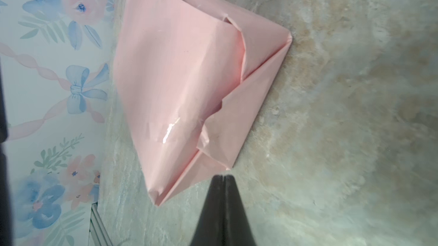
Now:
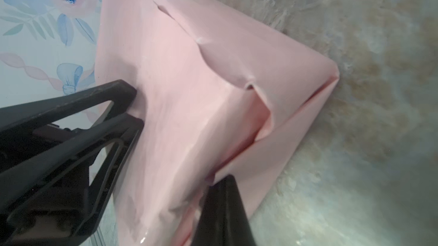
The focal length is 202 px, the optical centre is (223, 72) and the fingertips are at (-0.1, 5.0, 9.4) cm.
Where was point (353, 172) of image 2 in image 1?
[297, 100]
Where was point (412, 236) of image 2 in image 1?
[326, 128]
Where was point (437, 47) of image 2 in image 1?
[336, 14]
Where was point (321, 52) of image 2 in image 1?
[279, 27]
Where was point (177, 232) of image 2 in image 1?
[189, 139]
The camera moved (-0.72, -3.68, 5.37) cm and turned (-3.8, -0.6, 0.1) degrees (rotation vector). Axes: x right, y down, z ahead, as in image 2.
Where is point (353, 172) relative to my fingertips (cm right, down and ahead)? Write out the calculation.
In image 1: (297, 100)
Lens distortion: small
Without the rotation = (297, 100) rotated by (3.8, 0.6, -0.1) degrees = (299, 86)
Parallax in y = 86 - 172 = -86 px
Pixels from centre = 86 - 72 = 14 px
Depth = (focal length * move down - pixels from centre * move ahead) / parallax = (202 * (-3.68) - 14 * 5.37) / (-86) = (-743.36 - 75.18) / (-86) = -818.54 / (-86) = 9.5 cm
Right of the camera ~ 6.2 cm
Down from the camera ~ 4.5 cm
Offset = (right, down, depth) - fingertips = (6.2, 4.5, 9.5) - (-0.1, 5.0, 9.4) = (6.3, -0.5, 0.1) cm
Between the fingers? no
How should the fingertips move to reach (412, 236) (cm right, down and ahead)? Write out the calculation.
In image 1: (326, 128)
Lens distortion: small
Without the rotation = (326, 128) rotated by (3.8, 0.6, -0.1) degrees = (327, 114)
Parallax in y = 114 - 236 = -122 px
Pixels from centre = 114 - 72 = 42 px
Depth = (focal length * move down - pixels from centre * move ahead) / parallax = (202 * (-3.68) - 42 * 5.37) / (-122) = (-743.36 - 225.54) / (-122) = -968.9 / (-122) = 7.9 cm
Right of the camera ~ 7.5 cm
Down from the camera ~ 6.1 cm
Offset = (right, down, depth) - fingertips = (7.5, 6.1, 7.9) - (-0.1, 5.0, 9.4) = (7.6, 1.1, -1.5) cm
Between the fingers? no
